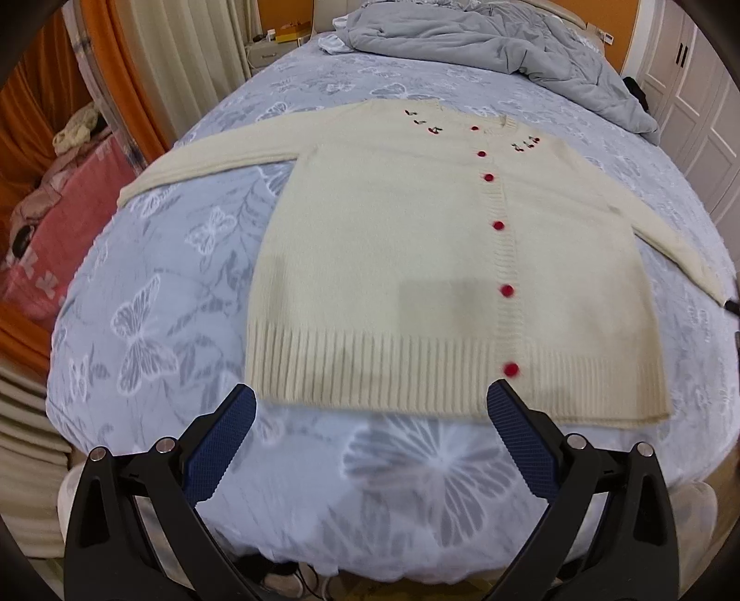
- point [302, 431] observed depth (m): 0.20
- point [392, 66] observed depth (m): 0.62
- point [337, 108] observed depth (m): 0.44
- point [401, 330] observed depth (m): 0.23
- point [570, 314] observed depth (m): 0.23
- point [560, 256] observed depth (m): 0.27
